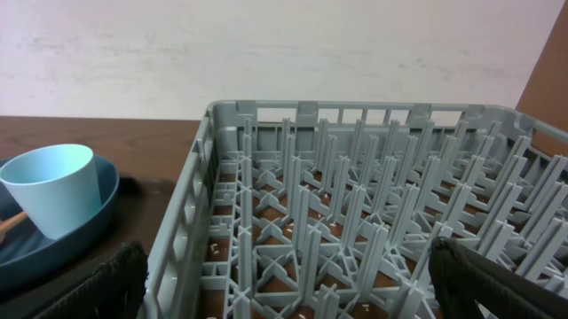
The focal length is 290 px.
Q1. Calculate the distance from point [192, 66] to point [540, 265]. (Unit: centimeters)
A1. It comes to 57.2 centimeters.

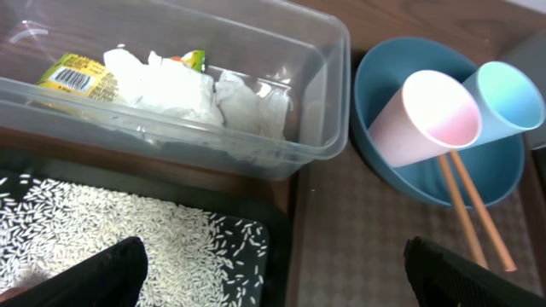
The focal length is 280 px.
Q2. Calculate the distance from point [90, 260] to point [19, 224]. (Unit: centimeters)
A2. It comes to 19.8 centimeters.

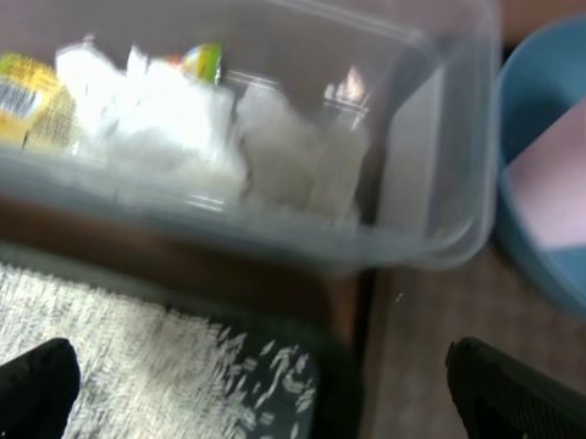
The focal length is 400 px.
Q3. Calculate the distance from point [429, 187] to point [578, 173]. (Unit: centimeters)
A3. It comes to 6.9 centimeters.

